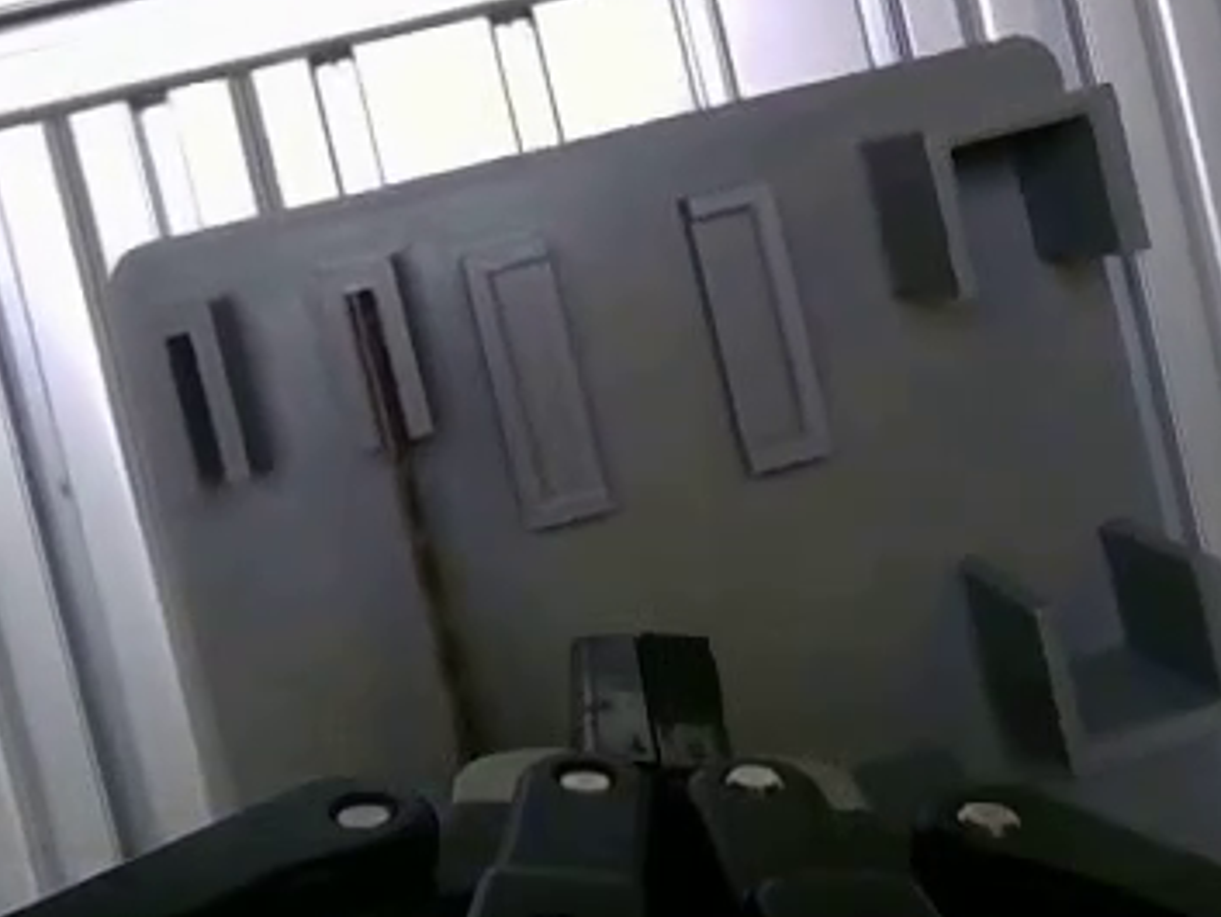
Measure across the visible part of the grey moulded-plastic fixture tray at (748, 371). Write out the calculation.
True size ≈ 20.6 cm
Edge pixels: (192, 634), (1138, 426)
Size in the image = √((1138 − 192)² + (634 − 426)²) = 969 px
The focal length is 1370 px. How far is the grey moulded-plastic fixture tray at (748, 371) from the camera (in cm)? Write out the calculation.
Depth = focal length × true size ÷ size in the image = 1370 × 20.6 ÷ 969 = 29.1 cm
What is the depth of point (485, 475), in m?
0.285
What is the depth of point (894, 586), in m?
0.290
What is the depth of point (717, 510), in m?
0.288
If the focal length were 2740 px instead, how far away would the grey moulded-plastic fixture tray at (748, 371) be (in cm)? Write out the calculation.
Depth = focal length × true size ÷ size in the image = 2740 × 20.6 ÷ 969 = 58.2 cm
